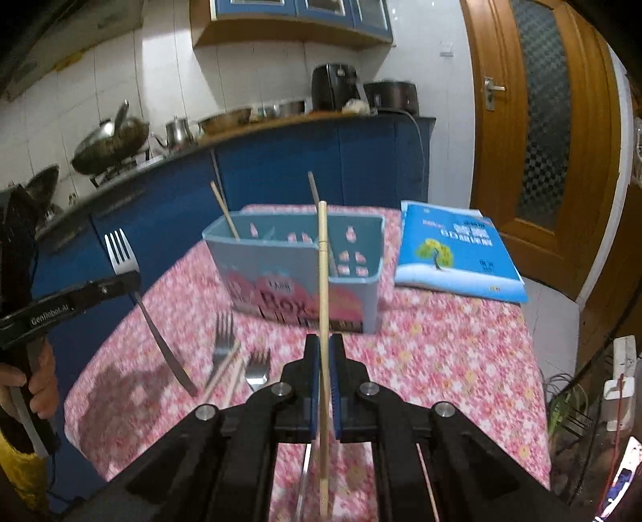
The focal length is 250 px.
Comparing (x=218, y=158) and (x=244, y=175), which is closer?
(x=218, y=158)

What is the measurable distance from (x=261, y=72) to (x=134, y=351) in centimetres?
131.8

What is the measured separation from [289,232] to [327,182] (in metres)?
0.68

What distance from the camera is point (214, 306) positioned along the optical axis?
1.039 ft

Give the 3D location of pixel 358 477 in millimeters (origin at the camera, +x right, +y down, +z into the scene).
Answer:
(28, 148, 139)

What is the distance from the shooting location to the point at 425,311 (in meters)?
0.27

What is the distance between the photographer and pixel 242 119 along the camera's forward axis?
28.58 inches

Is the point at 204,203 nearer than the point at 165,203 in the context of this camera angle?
No

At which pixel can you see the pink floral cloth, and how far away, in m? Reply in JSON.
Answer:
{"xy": [461, 361], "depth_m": 0.204}

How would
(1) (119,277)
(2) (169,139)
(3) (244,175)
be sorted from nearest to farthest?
(1) (119,277)
(3) (244,175)
(2) (169,139)

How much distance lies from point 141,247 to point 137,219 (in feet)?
0.27

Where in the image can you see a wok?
(108, 140)

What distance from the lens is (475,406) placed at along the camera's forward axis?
164 mm

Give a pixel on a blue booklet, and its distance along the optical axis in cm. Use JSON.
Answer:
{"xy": [458, 257], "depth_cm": 32.8}

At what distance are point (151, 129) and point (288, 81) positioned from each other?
0.76m

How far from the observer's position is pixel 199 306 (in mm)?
319

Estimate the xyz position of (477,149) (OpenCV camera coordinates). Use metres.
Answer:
(0.831, -0.694, 0.985)

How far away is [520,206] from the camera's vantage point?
3.036 feet

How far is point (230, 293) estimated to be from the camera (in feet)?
0.96

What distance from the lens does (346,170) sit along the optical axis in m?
0.91
